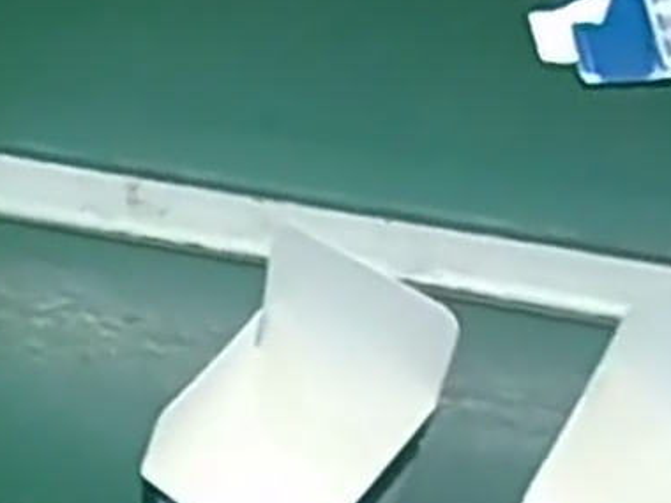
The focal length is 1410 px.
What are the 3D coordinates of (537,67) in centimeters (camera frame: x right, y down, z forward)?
(11.3, -10.4, 84.0)

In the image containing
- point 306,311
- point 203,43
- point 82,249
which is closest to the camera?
point 306,311

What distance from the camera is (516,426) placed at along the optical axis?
688mm

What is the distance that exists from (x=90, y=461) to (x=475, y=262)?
0.225 m

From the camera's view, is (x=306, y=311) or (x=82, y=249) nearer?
(x=306, y=311)

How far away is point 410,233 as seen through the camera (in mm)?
756

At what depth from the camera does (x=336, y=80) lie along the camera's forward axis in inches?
34.28

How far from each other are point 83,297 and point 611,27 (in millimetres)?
342

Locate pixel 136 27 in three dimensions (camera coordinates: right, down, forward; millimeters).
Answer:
(-125, -142, 888)

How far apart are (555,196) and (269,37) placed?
0.198 meters

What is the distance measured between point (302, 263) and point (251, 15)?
14.83 inches

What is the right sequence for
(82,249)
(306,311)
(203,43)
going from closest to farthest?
(306,311)
(82,249)
(203,43)

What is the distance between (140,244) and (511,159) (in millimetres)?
236

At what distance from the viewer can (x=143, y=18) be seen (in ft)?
2.914

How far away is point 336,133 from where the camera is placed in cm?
86.9

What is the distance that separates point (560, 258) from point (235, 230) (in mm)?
166

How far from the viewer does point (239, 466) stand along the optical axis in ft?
1.819

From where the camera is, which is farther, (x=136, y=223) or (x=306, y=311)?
(x=136, y=223)

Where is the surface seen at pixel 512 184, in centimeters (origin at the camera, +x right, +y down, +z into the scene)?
(10.0, -3.8, 84.0)

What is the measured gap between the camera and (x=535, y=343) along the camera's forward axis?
71.7 centimetres

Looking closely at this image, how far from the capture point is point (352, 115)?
86.8cm

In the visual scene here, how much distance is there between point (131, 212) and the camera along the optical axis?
2.432ft
